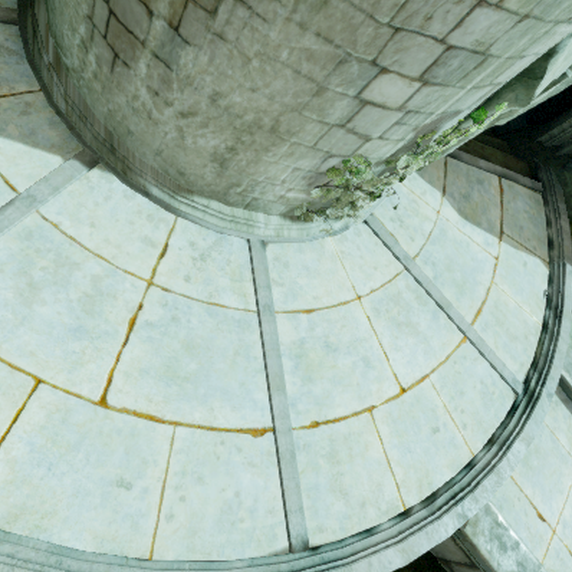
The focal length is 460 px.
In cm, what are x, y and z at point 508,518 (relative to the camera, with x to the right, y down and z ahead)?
(310, 327, 685)

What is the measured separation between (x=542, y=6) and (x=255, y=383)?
443 cm

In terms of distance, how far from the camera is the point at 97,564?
4079 mm

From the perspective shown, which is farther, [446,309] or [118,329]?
[446,309]

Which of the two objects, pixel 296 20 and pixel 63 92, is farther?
pixel 63 92

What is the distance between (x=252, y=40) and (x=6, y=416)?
403cm

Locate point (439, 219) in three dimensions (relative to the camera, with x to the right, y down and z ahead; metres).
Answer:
(2.61, -1.17, 8.19)

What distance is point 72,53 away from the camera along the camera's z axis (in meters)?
5.03

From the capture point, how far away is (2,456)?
402 cm

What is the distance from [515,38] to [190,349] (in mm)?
4274

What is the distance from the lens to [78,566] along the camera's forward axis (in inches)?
158

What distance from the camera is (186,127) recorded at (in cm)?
480

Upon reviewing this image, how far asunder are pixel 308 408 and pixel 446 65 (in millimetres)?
3963

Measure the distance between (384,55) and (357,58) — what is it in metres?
0.22

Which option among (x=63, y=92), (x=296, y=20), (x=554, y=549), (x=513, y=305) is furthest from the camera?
(x=513, y=305)

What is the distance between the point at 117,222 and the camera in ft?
17.3

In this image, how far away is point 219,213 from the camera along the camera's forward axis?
585 cm

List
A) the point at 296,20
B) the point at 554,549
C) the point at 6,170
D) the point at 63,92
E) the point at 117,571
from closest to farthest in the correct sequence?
the point at 296,20 < the point at 117,571 < the point at 6,170 < the point at 63,92 < the point at 554,549

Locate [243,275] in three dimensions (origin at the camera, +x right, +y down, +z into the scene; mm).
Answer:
(-569, -144, 5897)

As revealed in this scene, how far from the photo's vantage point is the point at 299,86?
408 centimetres

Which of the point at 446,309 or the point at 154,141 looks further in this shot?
the point at 446,309

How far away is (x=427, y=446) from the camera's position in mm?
6453

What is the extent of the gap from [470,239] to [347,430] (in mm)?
4427
